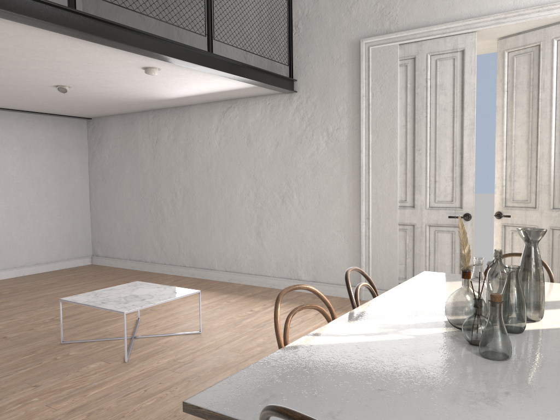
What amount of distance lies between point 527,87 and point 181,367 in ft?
13.7

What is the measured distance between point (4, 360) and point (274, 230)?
3322 mm

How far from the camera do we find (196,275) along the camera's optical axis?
22.9ft

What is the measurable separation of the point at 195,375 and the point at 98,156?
221 inches

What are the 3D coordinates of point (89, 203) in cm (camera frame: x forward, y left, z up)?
(827, 324, 19)

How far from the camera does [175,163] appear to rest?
23.3 feet

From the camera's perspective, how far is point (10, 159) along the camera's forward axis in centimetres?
714

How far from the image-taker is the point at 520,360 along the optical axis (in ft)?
5.23

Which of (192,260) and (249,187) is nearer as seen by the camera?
(249,187)

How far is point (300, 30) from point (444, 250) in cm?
307

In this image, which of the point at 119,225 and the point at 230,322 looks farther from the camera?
the point at 119,225

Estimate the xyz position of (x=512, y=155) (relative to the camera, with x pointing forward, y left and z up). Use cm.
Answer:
(496, -238, 61)

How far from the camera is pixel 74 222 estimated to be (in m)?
8.03

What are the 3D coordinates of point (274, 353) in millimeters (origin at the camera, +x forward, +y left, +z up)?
(1685, 18, -484)

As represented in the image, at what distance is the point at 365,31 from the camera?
5368mm

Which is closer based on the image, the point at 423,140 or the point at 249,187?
the point at 423,140

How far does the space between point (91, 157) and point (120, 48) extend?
4.74 m

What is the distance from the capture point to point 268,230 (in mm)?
6268

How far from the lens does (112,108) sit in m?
7.00

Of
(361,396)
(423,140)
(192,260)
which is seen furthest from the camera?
(192,260)

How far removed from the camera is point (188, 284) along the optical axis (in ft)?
21.6

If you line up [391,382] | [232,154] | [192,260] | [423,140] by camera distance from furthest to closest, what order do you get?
[192,260]
[232,154]
[423,140]
[391,382]

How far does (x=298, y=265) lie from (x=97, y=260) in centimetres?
398
